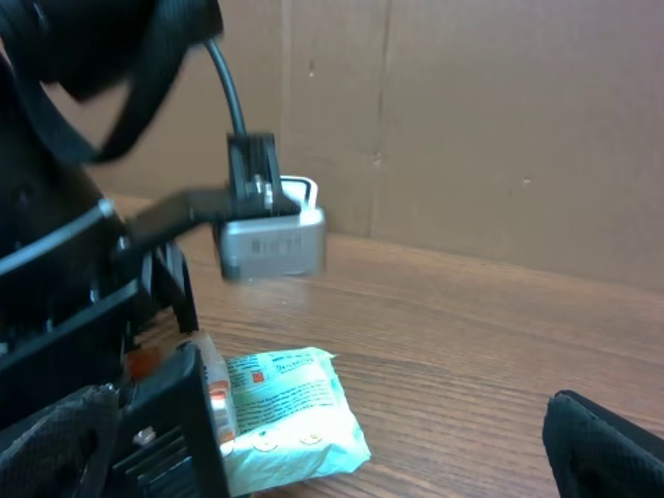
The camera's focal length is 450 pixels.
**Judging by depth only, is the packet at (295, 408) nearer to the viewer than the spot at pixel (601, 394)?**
Yes

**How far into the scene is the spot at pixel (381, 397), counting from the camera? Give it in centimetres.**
36.4cm or so.

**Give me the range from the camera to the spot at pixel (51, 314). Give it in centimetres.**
It's roughly 15.1cm from the lens.

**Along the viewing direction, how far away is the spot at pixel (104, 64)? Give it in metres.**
Depth: 0.144m.

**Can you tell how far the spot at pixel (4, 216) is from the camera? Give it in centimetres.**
It's about 14.0cm away.

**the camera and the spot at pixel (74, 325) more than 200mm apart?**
No

